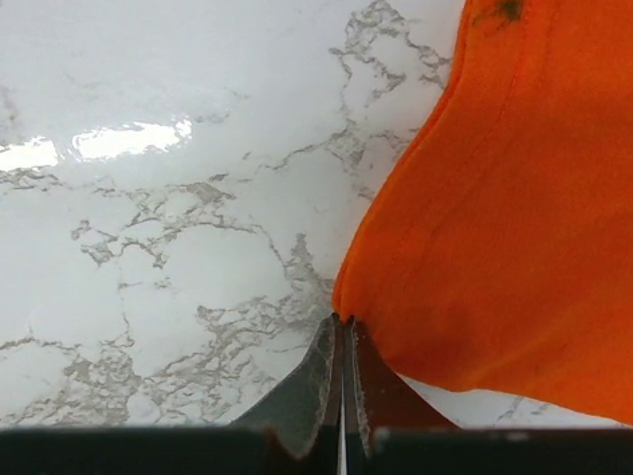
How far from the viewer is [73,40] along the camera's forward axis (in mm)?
121

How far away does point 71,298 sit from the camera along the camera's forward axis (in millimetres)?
144

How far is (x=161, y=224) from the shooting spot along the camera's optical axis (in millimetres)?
138

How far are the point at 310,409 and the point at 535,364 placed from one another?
0.101 metres

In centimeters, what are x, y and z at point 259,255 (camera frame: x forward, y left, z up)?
(14.2, 1.5, -0.5)

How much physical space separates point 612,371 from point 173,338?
137 millimetres

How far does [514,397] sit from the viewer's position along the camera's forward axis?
166mm

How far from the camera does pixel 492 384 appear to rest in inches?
6.28

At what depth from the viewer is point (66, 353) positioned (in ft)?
0.492

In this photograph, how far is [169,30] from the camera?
0.121 meters

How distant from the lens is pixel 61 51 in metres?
0.122

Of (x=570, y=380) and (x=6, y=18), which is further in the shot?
(x=570, y=380)

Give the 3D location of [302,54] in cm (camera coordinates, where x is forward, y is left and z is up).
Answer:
(12.5, 0.3, 4.3)

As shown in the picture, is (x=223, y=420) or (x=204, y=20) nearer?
(x=204, y=20)

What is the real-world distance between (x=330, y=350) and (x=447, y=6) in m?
0.084

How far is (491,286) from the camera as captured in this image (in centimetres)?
14.6

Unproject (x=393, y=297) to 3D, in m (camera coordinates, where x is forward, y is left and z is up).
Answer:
(0.147, -0.022, -0.017)

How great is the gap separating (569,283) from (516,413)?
0.051 m

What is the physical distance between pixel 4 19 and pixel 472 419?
16.8 cm

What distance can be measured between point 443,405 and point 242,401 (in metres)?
0.064

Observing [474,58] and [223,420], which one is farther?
[223,420]
